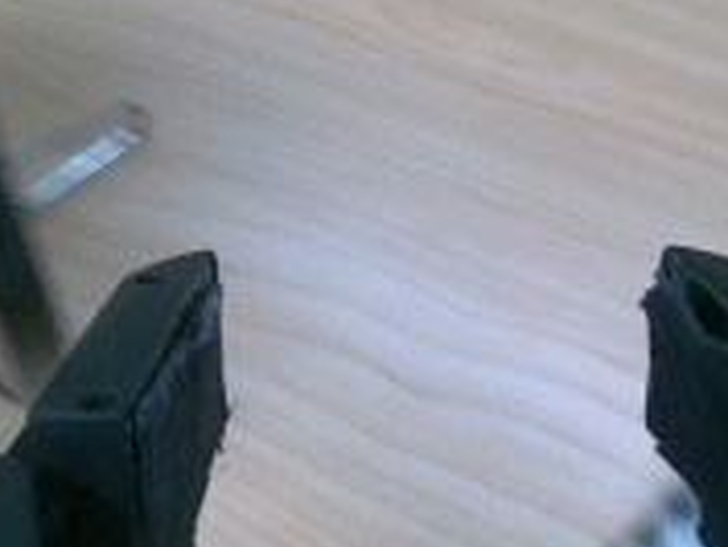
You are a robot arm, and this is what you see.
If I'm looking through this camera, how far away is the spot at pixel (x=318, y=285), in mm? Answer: 255
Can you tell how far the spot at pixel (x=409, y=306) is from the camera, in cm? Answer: 24.8
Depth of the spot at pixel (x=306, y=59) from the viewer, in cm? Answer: 30.7
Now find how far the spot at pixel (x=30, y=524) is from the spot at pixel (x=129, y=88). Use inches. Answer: 10.4
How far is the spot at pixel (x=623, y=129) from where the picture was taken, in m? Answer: 0.275
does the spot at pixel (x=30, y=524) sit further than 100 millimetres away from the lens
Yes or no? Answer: No
